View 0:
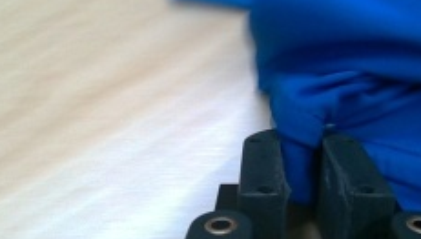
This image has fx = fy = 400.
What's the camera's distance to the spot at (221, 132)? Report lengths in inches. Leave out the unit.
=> 4.9
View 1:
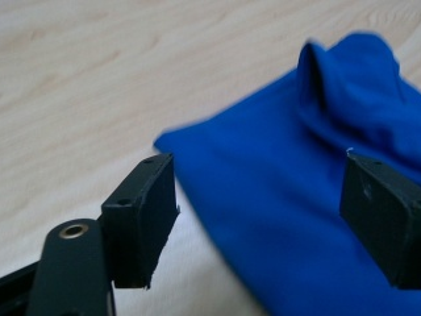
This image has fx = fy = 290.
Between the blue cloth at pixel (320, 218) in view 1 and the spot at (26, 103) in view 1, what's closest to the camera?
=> blue cloth at pixel (320, 218) in view 1
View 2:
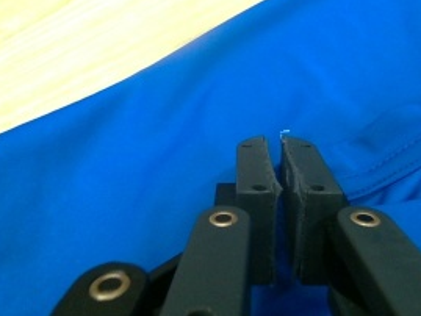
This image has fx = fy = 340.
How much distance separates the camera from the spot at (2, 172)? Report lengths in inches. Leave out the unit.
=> 5.0
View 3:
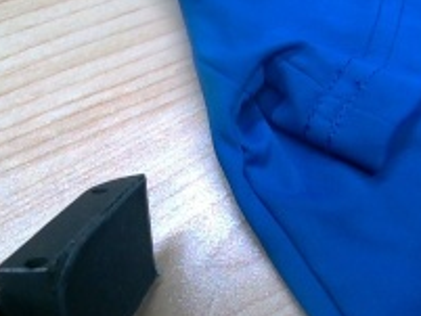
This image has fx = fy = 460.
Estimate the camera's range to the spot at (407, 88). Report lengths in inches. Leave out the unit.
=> 4.4
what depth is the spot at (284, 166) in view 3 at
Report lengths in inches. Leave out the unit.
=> 4.5
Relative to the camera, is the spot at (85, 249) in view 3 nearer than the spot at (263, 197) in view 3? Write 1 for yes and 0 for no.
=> 1
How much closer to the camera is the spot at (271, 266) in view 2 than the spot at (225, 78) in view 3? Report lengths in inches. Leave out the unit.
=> 1.7
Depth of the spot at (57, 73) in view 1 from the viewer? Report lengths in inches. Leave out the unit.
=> 8.4
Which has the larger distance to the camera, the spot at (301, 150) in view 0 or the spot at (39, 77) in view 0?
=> spot at (39, 77) in view 0
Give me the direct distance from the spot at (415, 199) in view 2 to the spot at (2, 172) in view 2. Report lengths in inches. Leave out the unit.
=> 5.4
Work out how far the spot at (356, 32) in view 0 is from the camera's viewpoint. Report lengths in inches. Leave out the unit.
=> 4.2
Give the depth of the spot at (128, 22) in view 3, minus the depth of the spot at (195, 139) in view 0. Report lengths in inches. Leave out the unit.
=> 0.8
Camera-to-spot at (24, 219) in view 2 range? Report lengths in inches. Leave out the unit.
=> 4.5
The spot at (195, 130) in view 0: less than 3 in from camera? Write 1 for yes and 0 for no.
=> 0
